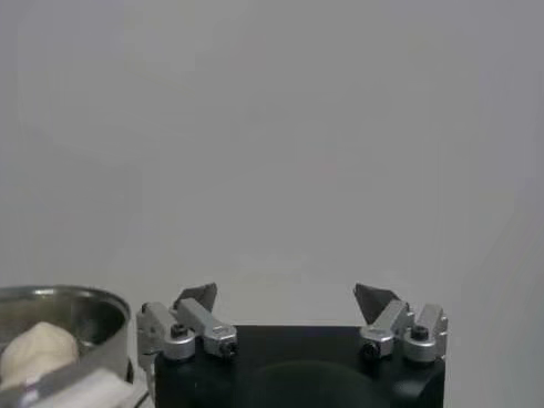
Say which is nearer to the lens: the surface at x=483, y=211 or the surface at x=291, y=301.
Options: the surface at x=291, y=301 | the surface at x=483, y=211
the surface at x=483, y=211
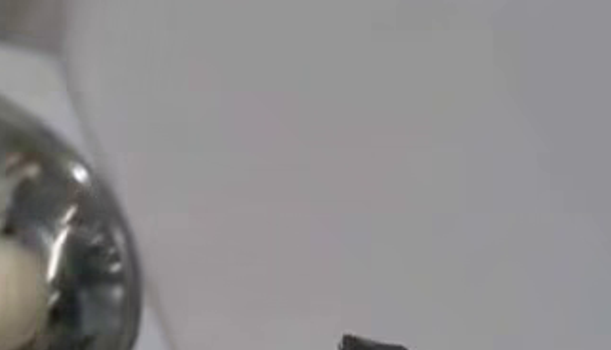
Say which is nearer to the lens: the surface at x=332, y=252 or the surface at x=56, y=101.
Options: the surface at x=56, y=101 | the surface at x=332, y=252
the surface at x=332, y=252
